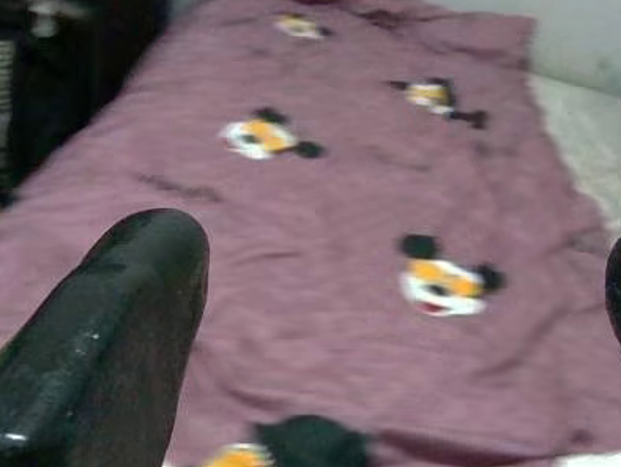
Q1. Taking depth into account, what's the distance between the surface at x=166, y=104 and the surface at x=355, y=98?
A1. 30.5 cm.

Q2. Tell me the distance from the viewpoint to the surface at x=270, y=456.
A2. 45.6 cm.

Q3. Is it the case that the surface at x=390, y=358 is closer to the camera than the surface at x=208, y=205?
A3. Yes.

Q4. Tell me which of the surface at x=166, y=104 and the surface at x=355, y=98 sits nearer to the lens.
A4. The surface at x=166, y=104.

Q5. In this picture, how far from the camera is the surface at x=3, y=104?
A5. 118.4 cm.

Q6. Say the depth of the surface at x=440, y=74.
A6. 118.9 cm.

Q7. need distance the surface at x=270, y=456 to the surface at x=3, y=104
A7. 97.0 cm.

